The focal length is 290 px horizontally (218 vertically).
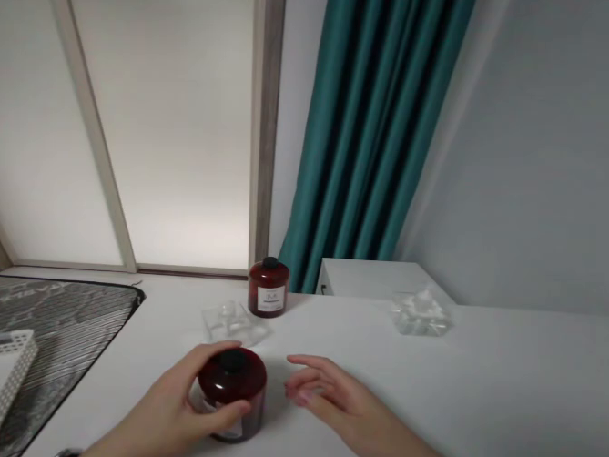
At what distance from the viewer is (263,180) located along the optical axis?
4.206ft

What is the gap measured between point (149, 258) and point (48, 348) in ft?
4.330

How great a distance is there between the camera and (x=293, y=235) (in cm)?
135.2

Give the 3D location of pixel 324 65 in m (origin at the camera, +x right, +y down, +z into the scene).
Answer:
(0.061, -0.709, 0.938)

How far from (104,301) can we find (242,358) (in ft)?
2.281

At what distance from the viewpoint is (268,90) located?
3.483ft

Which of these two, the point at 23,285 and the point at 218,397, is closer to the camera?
the point at 218,397

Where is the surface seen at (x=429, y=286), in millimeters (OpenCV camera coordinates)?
(203, 128, 544)

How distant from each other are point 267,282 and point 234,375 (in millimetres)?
218

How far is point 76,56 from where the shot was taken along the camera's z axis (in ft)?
3.234

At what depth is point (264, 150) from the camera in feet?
3.940

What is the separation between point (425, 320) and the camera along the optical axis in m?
0.584

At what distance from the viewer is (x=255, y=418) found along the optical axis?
0.322 meters

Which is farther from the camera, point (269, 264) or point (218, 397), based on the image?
point (269, 264)

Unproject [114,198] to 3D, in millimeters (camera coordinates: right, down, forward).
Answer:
(-1077, -231, 1442)

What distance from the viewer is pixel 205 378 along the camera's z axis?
29.0cm

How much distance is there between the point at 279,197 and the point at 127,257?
1200mm

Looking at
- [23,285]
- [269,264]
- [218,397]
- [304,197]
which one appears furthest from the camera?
[304,197]

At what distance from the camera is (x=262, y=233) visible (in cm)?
145.2

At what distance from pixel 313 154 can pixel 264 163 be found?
0.808 ft

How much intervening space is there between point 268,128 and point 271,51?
1.112 ft

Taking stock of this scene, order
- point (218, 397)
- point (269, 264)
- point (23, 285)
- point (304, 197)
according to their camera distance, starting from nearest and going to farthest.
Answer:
point (218, 397), point (269, 264), point (23, 285), point (304, 197)
